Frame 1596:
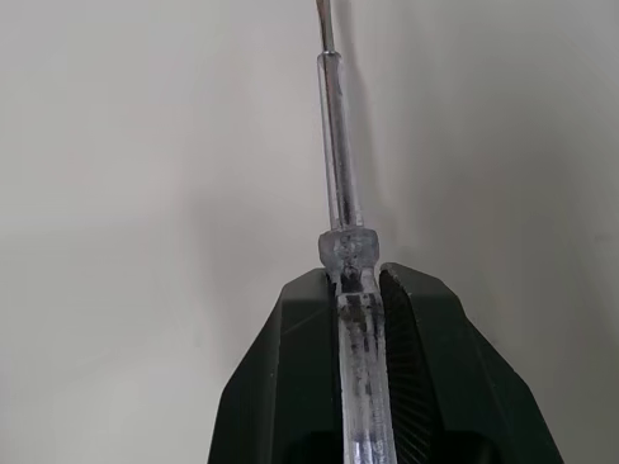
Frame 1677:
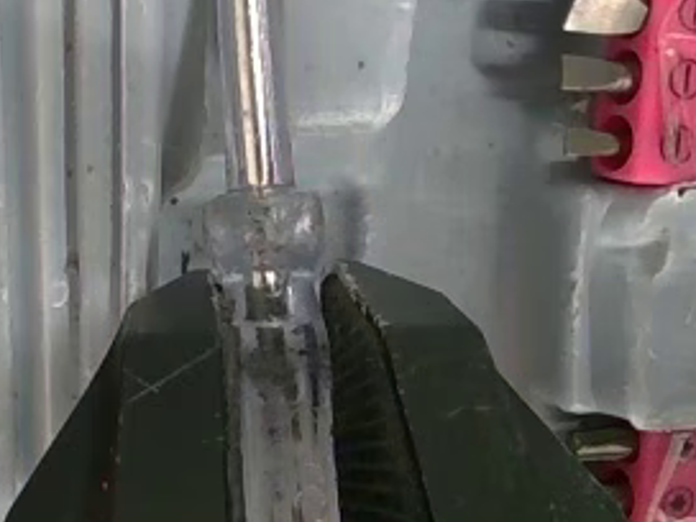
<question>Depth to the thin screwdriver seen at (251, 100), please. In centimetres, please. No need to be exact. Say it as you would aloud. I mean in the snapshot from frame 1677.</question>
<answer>ten centimetres</answer>
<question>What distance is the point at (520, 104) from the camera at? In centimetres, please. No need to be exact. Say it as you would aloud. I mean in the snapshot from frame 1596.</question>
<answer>thirteen centimetres</answer>
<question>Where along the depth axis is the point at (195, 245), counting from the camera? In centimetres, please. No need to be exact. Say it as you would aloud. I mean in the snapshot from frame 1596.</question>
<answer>twelve centimetres</answer>
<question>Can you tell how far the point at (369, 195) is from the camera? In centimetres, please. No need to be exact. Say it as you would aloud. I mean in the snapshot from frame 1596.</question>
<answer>twelve centimetres</answer>
